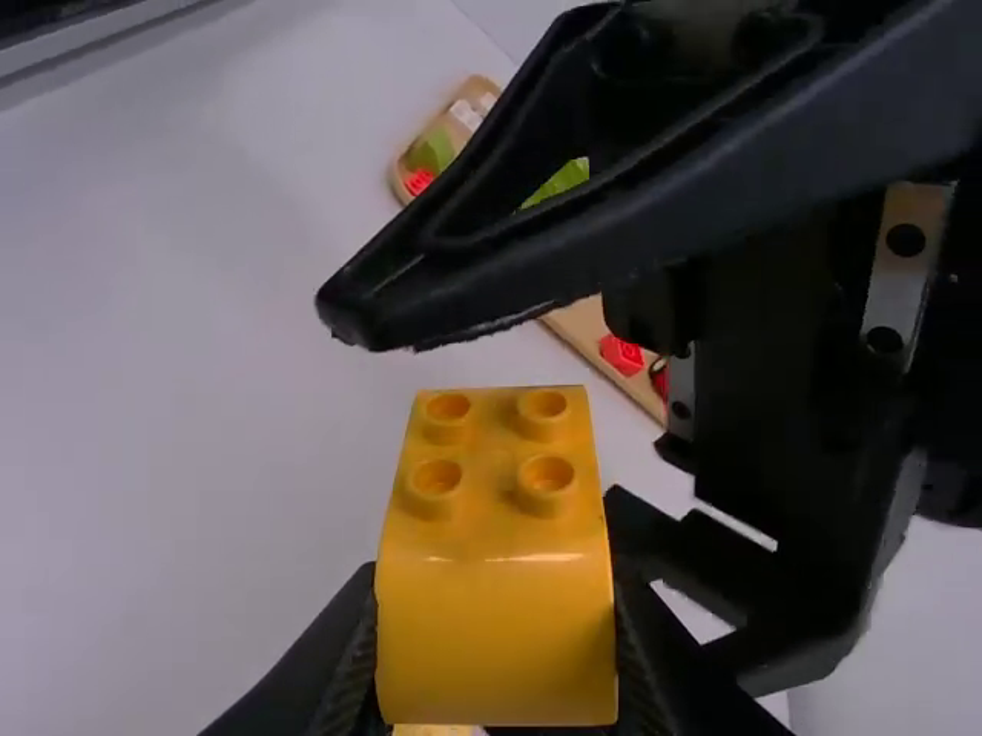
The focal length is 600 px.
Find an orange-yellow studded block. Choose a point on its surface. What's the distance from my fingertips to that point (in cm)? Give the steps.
Where the fingertips would meet: pixel (497, 595), depth ≈ 9.5 cm
Orange-yellow studded block: pixel (496, 586), depth ≈ 7.9 cm
Ahead = object depth - fingertip depth = 7.9 - 9.5 = -1.6 cm
Right of the fingertips ≈ 0.0 cm
Down from the fingertips ≈ -0.7 cm
Total distance = √(ahead² + right² + down²) = √((-1.6)² + 0.0² + (-0.7)²) = 1.7 cm
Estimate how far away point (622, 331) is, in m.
0.14
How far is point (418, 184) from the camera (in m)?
0.47
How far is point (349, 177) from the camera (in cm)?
44.9
